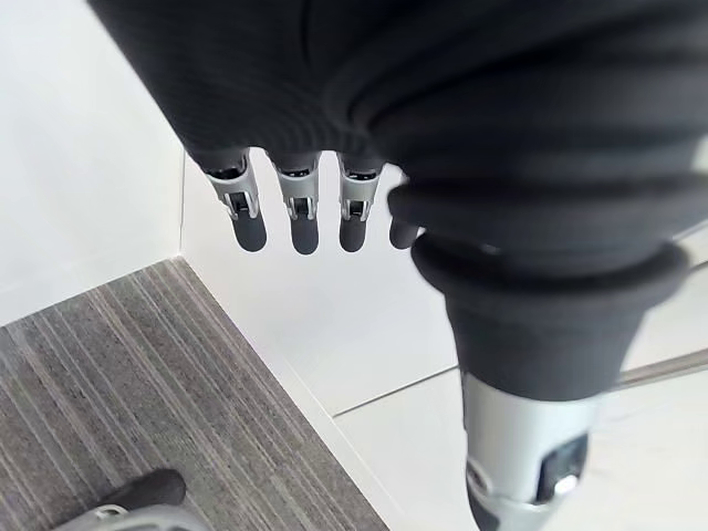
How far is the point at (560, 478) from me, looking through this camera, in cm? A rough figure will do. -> About 6 cm.
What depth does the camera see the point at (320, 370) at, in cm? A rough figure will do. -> About 52 cm.
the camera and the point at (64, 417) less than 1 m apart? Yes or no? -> Yes.
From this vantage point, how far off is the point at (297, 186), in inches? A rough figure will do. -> About 6 in.
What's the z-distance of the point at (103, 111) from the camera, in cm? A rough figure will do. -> About 31 cm.
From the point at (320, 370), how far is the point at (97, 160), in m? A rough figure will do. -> About 0.38 m.
